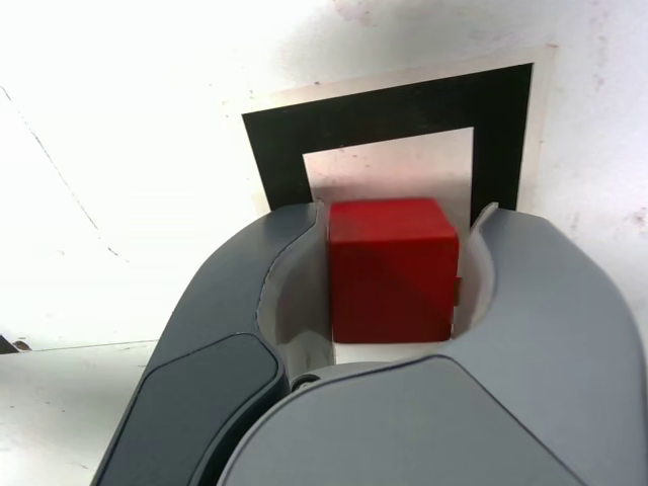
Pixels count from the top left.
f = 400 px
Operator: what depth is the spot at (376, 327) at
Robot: 5.0 inches.
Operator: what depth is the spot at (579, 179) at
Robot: 5.8 inches.
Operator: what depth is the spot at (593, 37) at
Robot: 4.7 inches.
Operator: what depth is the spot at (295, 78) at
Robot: 5.1 inches.
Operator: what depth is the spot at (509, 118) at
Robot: 5.3 inches.
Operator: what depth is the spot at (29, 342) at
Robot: 8.6 inches.
